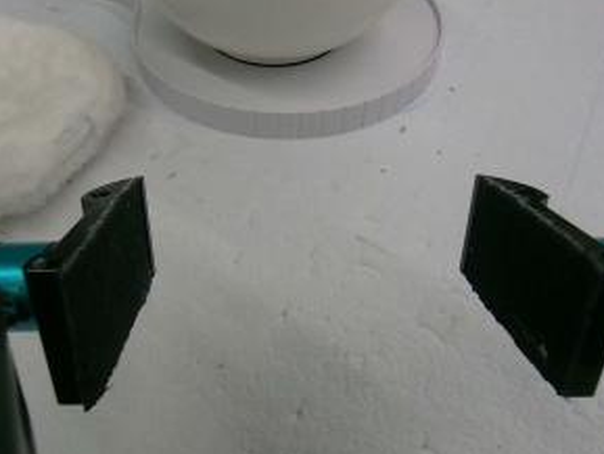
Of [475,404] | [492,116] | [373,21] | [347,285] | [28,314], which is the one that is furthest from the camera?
[492,116]

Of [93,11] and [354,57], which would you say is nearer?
[354,57]

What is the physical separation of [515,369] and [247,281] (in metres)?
0.09

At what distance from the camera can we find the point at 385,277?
16.8 cm

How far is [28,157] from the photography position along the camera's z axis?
17.8 cm

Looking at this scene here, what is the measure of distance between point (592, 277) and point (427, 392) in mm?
82

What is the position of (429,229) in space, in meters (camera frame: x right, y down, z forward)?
(0.050, 0.001, 0.182)

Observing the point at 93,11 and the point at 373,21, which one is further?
the point at 93,11

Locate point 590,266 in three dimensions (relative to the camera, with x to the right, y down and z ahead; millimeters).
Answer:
(46, 6, 75)

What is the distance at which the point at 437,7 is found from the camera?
0.850ft

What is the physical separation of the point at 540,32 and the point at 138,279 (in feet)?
0.89

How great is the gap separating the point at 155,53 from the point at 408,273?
163 mm

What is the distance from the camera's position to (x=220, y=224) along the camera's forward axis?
178 mm

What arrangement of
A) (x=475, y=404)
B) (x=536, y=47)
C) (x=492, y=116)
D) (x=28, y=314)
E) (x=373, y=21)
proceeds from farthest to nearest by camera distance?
1. (x=536, y=47)
2. (x=492, y=116)
3. (x=373, y=21)
4. (x=475, y=404)
5. (x=28, y=314)

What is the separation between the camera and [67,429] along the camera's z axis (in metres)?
0.13

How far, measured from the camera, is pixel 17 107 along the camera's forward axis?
19.3cm

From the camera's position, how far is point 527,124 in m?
0.22

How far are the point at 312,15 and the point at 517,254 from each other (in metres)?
0.13

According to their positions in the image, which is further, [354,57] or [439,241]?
[354,57]

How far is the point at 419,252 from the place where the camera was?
0.574ft

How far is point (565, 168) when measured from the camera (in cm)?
20.5

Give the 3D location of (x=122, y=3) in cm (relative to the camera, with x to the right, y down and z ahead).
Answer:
(-11.2, -13.9, 27.5)

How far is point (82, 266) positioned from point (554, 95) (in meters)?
0.24
